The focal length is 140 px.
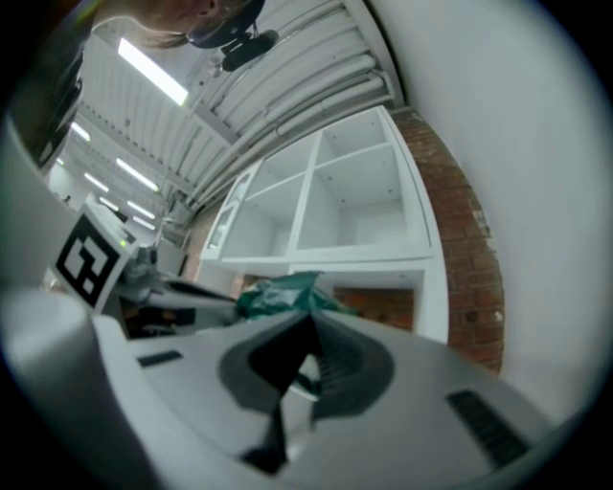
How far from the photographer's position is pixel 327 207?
19.85 inches

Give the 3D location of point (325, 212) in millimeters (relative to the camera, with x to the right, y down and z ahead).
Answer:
(55, -98, 488)

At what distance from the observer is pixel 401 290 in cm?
42.5

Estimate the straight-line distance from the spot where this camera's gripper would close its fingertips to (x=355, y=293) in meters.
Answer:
0.464

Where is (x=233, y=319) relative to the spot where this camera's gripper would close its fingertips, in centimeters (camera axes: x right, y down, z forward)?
(-7.7, 3.4, 3.2)

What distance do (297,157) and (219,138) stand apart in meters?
1.515

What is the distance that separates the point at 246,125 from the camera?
1450 millimetres

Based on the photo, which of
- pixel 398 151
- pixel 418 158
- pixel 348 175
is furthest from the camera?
pixel 418 158

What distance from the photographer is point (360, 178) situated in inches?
17.67

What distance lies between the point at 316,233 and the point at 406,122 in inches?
43.69

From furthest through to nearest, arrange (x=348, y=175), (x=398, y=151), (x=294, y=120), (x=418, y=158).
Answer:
1. (x=294, y=120)
2. (x=418, y=158)
3. (x=348, y=175)
4. (x=398, y=151)

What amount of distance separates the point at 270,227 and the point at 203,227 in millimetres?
2173

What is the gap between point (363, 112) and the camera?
47.0 centimetres

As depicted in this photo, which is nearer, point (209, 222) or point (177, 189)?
point (209, 222)

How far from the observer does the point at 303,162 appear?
76.9 cm

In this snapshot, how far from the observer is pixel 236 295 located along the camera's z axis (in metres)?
0.889

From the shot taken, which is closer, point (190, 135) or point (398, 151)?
point (398, 151)

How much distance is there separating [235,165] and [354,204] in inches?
66.85

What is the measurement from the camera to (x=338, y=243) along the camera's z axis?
0.564 metres

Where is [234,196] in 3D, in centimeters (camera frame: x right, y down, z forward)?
(-47.7, -28.5, 84.0)

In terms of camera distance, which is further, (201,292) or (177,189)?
(177,189)

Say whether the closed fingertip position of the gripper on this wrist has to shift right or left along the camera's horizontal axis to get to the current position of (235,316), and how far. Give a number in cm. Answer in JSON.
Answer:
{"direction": "left", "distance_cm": 7.6}

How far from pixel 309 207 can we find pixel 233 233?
41.3cm

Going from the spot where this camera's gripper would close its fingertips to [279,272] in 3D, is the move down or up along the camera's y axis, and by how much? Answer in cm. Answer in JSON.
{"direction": "down", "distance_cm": 6.3}

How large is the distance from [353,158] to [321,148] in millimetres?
211

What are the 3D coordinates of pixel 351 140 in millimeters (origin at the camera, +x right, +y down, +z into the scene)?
(203, -479, 588)

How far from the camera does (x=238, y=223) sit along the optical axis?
25.46 inches
